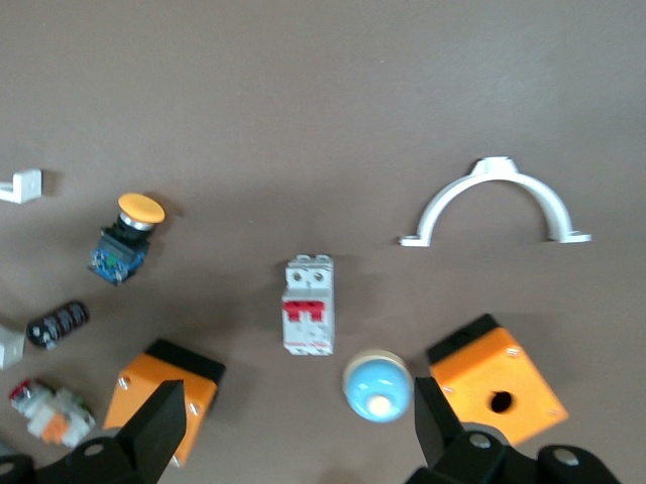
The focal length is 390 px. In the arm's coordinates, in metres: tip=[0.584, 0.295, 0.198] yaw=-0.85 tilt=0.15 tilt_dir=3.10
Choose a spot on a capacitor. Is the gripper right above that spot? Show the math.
Capacitor: pixel (52, 327)
Where the gripper would land: (329, 274)
Error right in the picture ~ -0.254 m
Error up in the picture ~ -0.055 m
Picture right, in the arm's axes = (cos(yaw), sin(yaw)) = (cos(-0.85), sin(-0.85)) = (0.660, -0.751)
Picture up, in the arm's axes = (-sin(yaw), cos(yaw)) = (0.751, 0.660)
Move = error right * picture right + error up * picture up = -0.254 * (0.660, -0.751) + (-0.055) * (0.751, 0.660) = (-0.209, 0.154) m
Target = tip + move = (0.584, 0.295) + (-0.209, 0.154) = (0.375, 0.449) m
Length of the move = sqrt((-0.209)**2 + 0.154**2) = 0.260 m
Lined up (within 0.02 m)? 0.260 >= 0.02, so no
